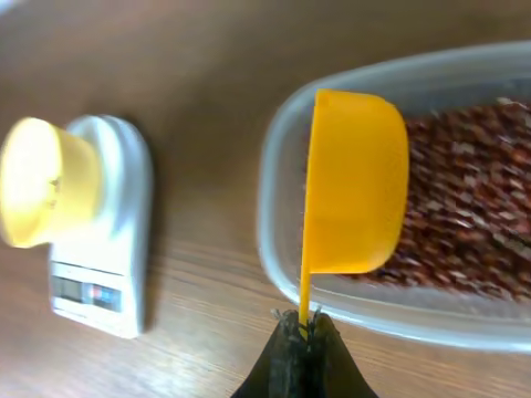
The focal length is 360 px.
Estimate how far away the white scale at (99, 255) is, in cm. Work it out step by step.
Physical size ≈ 22.0 cm
Edge pixels: (93, 326), (107, 116)
Size in pixels = sqrt((107 - 93)^2 + (326 - 116)^2) = 210 px
Distance = focal length * physical size / size in pixels = 360 * 22.0 / 210 = 37.7 cm
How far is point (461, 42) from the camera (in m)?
0.223
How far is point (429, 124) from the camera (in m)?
0.183
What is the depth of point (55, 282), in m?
0.416
